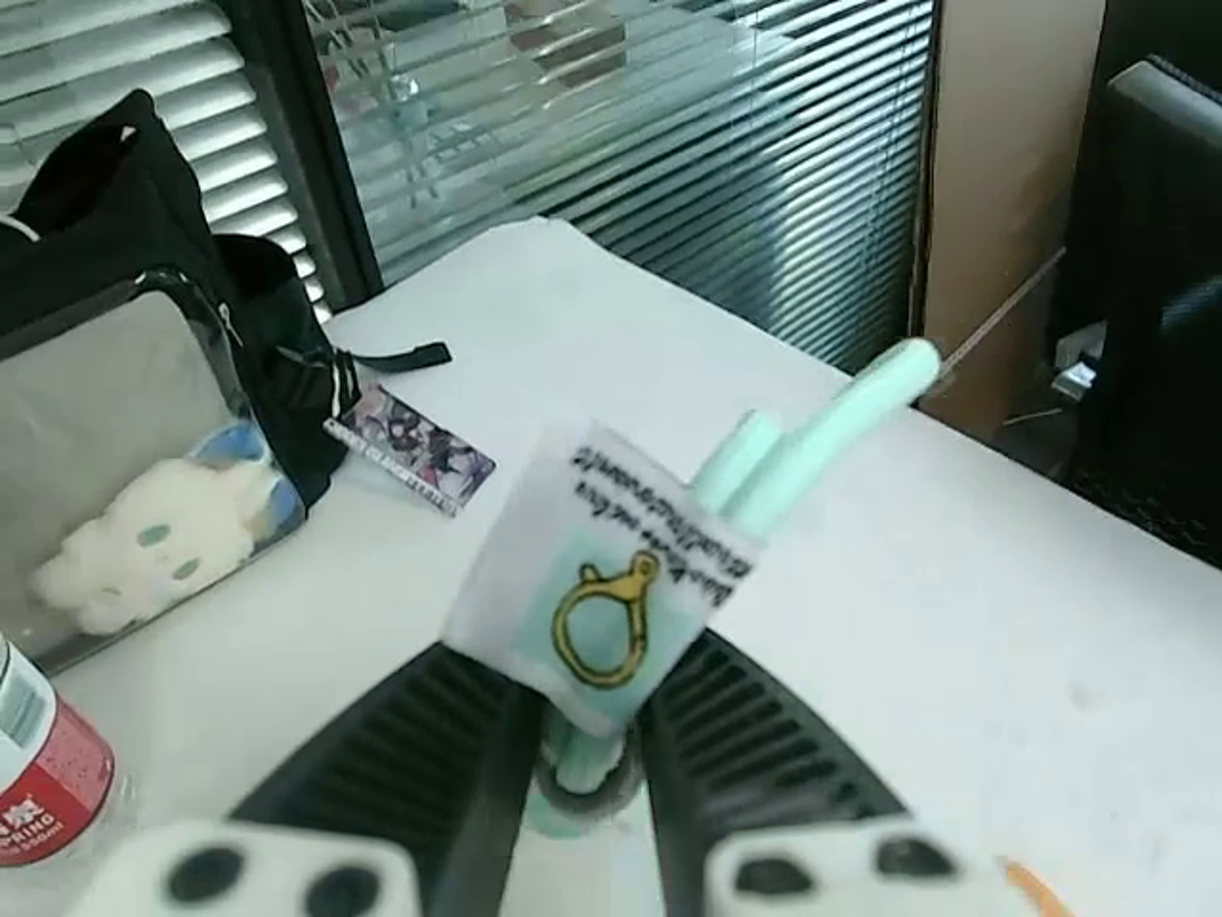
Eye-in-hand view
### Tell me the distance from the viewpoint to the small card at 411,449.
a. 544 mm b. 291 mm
a

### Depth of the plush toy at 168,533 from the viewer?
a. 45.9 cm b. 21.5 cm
a

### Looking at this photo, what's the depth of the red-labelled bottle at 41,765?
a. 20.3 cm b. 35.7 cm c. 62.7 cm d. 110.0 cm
b

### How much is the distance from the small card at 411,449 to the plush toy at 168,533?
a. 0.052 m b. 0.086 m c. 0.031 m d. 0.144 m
d

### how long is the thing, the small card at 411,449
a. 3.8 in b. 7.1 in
a

